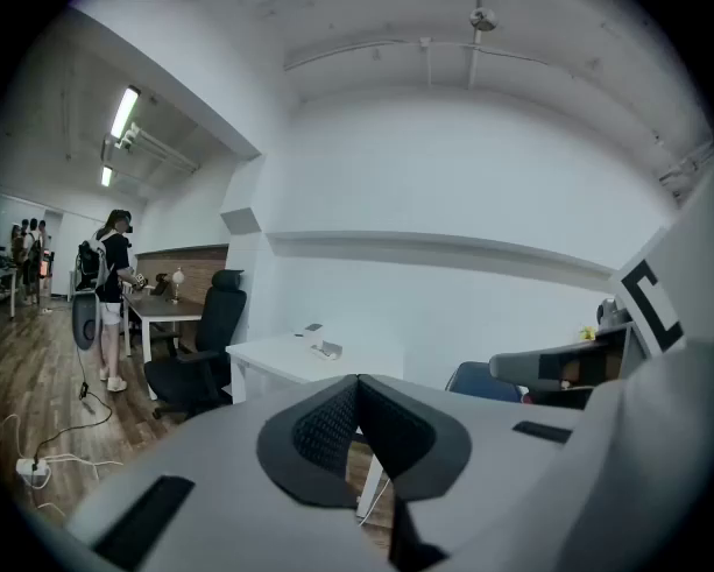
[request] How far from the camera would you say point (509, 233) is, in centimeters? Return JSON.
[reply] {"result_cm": 75.0}
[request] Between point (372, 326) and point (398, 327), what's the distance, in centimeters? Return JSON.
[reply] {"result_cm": 16.1}
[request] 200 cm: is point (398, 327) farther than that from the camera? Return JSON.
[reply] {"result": false}
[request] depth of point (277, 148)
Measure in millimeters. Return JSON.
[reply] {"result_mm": 1138}
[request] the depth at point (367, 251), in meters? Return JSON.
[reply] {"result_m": 1.085}
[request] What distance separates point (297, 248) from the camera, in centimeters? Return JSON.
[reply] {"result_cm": 122.8}
